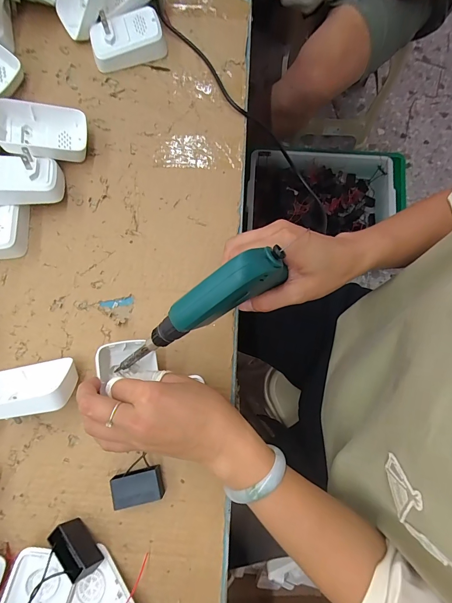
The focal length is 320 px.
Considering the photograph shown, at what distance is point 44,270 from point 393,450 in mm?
390

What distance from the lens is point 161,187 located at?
386mm

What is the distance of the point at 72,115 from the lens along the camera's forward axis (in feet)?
1.264

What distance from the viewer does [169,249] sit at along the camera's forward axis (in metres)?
0.373

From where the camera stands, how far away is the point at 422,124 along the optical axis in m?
1.269

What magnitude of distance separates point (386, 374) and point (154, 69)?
45.5 cm

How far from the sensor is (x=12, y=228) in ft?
1.165

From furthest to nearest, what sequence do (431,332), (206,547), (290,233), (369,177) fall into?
1. (369,177)
2. (206,547)
3. (290,233)
4. (431,332)

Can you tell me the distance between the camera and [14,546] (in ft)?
1.001

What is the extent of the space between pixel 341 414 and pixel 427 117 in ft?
4.617

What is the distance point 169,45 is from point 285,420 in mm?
616

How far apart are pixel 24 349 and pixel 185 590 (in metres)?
0.299

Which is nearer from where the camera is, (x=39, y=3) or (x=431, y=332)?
(x=431, y=332)

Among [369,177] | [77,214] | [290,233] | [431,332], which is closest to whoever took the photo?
[431,332]

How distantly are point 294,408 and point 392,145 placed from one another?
45.86 inches

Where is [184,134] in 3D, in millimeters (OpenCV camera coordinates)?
(-53, -210, 405)

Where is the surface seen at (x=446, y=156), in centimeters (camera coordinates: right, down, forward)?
(84.7, -55.8, 126.7)

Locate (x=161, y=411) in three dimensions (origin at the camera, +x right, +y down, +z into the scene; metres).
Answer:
(-0.051, 0.086, 0.242)

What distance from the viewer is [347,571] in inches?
10.20

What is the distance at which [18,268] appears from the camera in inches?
14.45

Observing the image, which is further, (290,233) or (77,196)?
(77,196)

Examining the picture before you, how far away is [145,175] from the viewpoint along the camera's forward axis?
1.283ft

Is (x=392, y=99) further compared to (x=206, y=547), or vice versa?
(x=392, y=99)
